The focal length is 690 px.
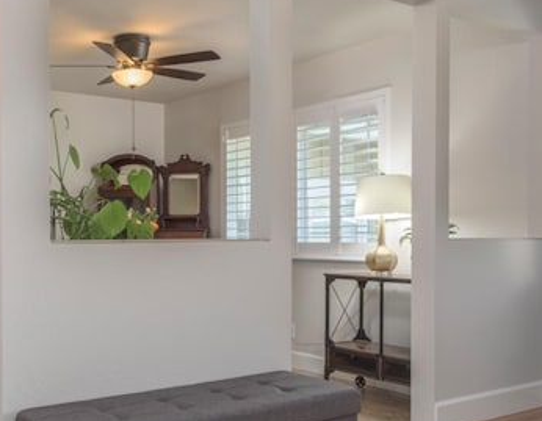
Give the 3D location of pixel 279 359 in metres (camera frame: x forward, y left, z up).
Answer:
(2.86, -0.03, -0.62)

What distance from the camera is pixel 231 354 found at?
8.93 feet

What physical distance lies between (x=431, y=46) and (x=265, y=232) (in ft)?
5.23

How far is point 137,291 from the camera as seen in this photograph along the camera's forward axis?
247 cm

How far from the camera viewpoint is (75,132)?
22.2 feet

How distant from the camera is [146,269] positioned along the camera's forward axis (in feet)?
8.18

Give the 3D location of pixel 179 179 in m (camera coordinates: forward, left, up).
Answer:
(6.87, 0.91, 0.31)

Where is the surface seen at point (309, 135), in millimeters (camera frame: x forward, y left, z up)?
(5664, -305, 602)

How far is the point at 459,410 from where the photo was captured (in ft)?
12.4

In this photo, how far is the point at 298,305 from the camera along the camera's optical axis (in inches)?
227

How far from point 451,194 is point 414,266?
3.77ft

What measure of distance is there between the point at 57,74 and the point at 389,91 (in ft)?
9.38

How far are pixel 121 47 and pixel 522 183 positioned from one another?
285cm

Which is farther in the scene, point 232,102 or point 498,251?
point 232,102

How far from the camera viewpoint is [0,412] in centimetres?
217

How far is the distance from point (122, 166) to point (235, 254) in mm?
4539

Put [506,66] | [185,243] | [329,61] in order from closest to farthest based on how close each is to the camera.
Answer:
[185,243] → [506,66] → [329,61]

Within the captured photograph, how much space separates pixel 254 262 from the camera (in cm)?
279

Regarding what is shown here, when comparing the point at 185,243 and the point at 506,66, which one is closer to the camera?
the point at 185,243

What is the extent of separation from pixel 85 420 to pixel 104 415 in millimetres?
79

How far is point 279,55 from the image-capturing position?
292cm

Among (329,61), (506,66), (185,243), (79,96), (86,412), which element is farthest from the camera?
(79,96)

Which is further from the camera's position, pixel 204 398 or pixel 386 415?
pixel 386 415
